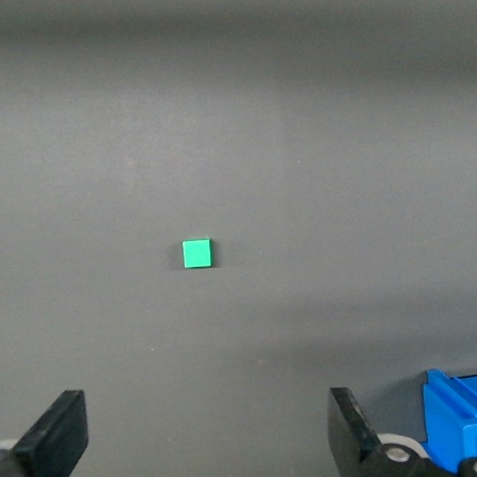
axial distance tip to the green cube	42.2 cm.
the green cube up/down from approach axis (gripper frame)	Up by 4.0 cm.
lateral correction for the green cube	Left.
